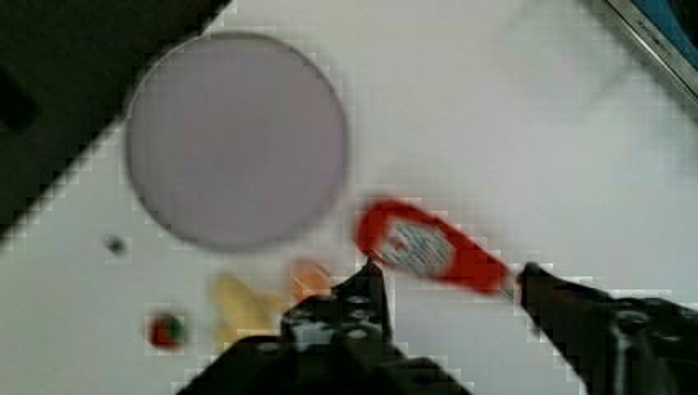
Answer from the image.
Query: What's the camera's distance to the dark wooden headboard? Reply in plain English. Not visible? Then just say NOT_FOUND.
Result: NOT_FOUND
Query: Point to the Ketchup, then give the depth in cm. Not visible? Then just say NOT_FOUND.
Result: (432, 250), 53.4 cm
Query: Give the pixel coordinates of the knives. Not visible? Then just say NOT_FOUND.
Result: NOT_FOUND
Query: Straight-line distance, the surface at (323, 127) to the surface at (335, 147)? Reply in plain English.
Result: About 2.5 cm, straight-line.
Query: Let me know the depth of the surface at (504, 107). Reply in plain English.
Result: Depth: 56.7 cm.
